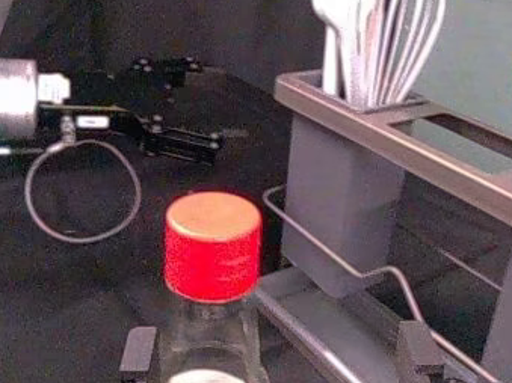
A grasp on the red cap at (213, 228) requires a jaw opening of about 2.8 centimeters.
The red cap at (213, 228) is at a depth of 17.6 centimeters.
